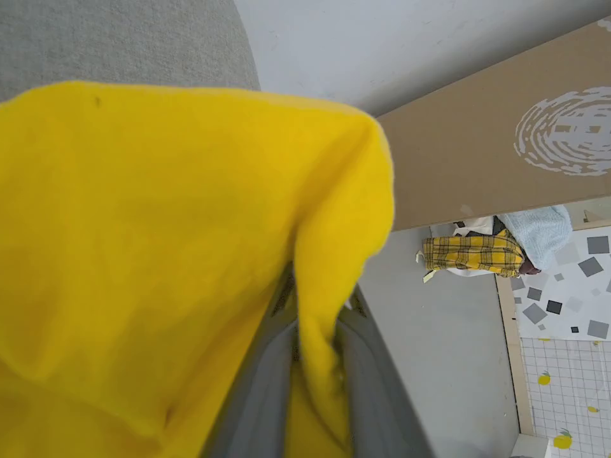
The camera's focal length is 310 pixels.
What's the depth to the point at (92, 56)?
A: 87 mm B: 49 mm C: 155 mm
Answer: C
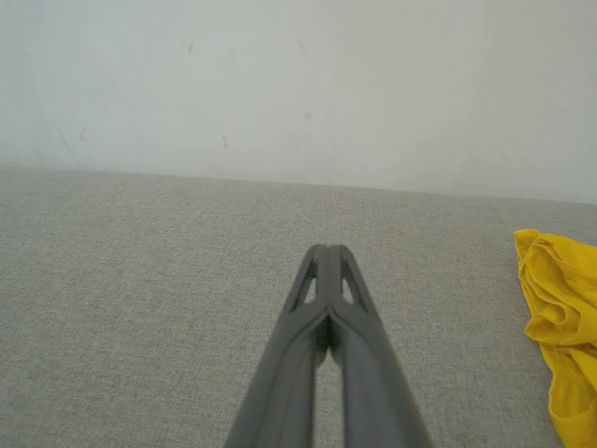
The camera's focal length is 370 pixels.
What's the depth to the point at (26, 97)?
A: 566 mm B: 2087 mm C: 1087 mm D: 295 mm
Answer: A
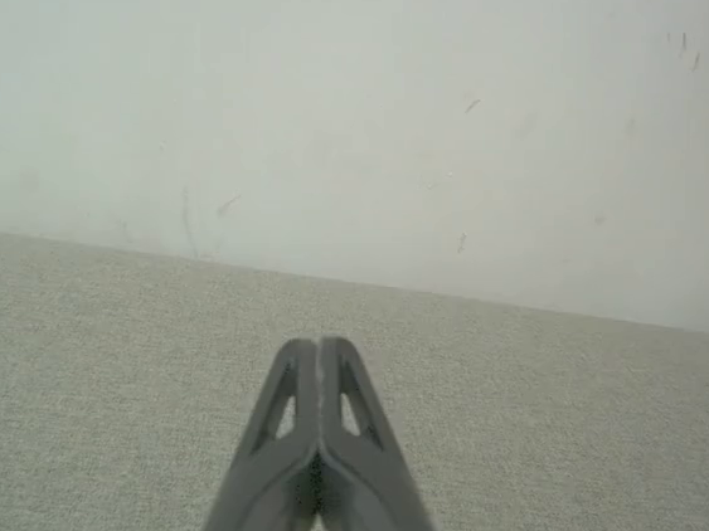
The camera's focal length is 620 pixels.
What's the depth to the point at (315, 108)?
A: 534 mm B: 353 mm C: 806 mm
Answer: A
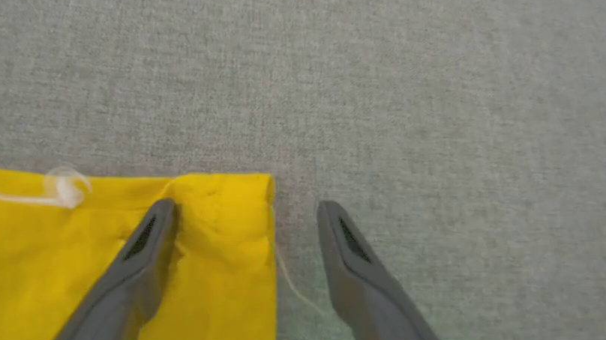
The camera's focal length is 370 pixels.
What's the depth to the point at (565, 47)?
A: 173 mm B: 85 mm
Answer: A
